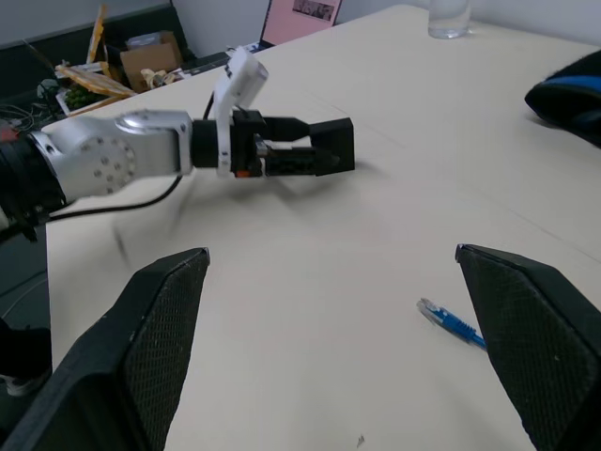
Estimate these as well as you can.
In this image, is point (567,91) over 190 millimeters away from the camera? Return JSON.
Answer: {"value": true}
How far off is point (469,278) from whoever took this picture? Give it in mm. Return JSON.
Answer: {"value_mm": 98}
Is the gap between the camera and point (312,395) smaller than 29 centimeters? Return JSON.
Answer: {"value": true}
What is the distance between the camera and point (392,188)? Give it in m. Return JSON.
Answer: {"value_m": 0.362}
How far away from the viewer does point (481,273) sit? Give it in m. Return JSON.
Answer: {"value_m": 0.091}
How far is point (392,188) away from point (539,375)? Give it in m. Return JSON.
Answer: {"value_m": 0.304}
